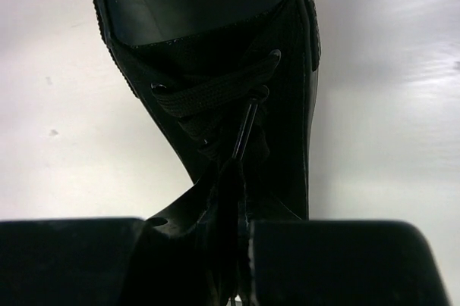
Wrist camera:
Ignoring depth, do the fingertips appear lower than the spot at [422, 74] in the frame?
Yes.

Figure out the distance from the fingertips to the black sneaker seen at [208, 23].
The black sneaker seen at [208, 23] is 7.4 centimeters away.

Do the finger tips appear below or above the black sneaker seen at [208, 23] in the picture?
In the picture, the finger tips are below the black sneaker seen at [208, 23].

